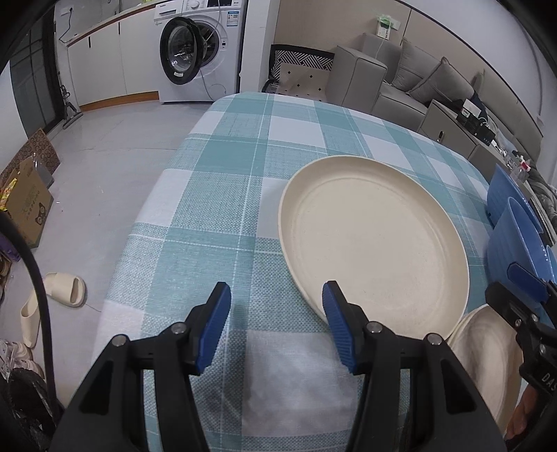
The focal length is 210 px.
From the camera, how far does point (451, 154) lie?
37.7cm

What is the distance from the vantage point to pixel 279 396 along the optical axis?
0.344 feet

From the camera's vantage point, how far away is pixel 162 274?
5.54 inches

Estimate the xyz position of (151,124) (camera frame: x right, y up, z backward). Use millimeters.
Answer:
(-817, 694, -1090)

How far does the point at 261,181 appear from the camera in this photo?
8.22 inches

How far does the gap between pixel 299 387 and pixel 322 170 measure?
0.631ft

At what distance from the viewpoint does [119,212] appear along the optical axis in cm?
70.0

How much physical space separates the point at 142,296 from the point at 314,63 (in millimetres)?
1980

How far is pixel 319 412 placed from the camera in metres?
0.099

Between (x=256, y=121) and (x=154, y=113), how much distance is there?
141.4cm

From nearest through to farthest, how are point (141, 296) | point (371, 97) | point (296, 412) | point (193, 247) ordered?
1. point (296, 412)
2. point (141, 296)
3. point (193, 247)
4. point (371, 97)

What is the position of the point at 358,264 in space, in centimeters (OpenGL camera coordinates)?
(6.7, -2.8, -16.6)

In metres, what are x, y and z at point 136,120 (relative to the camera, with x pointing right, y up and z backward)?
(-0.992, 0.788, -1.124)

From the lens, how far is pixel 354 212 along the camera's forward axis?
0.646 ft

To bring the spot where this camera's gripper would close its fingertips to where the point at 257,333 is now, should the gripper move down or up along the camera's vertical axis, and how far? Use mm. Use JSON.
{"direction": "down", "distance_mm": 32}

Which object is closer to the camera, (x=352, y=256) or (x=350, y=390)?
(x=350, y=390)

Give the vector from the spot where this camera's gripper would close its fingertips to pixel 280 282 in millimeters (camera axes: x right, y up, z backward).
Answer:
(3, -2, -21)

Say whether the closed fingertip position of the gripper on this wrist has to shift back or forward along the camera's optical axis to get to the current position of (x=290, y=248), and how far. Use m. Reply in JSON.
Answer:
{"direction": "forward", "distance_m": 0.028}

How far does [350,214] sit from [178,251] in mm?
155

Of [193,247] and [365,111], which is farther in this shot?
[365,111]

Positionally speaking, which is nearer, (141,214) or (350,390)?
(350,390)

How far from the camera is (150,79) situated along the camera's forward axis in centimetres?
114.4

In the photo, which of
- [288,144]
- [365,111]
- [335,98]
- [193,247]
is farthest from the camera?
[335,98]

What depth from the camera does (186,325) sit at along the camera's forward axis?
7.3cm

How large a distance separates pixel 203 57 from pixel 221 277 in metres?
1.420

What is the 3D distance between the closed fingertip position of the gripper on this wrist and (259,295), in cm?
2.0

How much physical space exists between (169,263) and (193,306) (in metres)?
0.039
